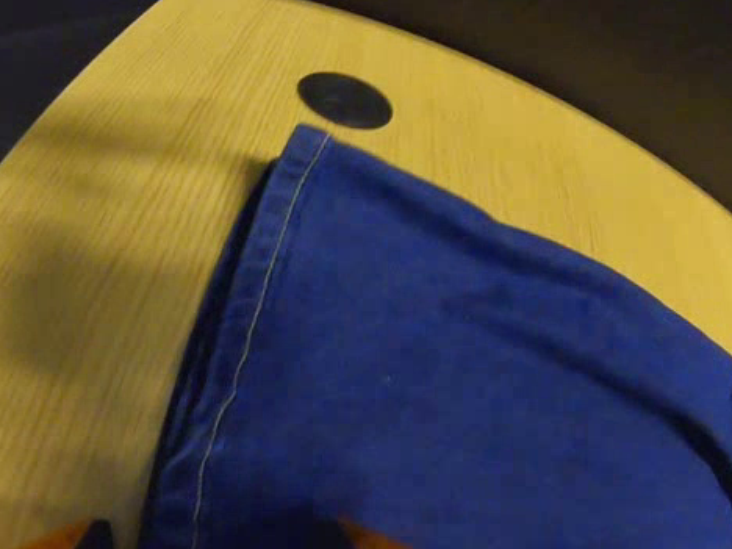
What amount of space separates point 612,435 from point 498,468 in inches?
3.01

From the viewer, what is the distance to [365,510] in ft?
0.517

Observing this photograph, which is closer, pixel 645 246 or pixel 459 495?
pixel 459 495

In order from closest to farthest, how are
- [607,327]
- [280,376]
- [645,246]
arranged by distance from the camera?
[280,376] → [607,327] → [645,246]

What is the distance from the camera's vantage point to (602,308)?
9.49 inches

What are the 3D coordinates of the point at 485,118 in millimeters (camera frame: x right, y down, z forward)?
(82, -113, 307)

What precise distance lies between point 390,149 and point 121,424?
0.197m

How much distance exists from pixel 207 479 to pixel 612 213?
301mm

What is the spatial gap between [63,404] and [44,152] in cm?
13.2

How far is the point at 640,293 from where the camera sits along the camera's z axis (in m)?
0.252

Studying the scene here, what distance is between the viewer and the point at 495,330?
0.215 metres

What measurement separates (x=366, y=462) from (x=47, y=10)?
374mm

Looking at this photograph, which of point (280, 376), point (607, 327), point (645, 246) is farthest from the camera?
point (645, 246)

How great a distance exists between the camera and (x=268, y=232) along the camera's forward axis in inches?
7.65

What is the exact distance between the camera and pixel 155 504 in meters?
0.133

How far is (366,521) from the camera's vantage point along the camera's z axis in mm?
156

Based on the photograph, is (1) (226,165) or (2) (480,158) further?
(2) (480,158)

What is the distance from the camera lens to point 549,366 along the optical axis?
21.8 cm

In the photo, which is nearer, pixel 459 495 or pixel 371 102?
pixel 459 495

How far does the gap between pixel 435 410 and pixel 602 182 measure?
9.38 inches

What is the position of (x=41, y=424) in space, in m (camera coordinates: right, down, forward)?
(-0.105, 0.056, 0.135)

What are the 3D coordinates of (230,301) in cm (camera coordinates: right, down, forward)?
(-4.8, 1.1, 17.7)

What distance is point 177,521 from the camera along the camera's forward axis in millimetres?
133
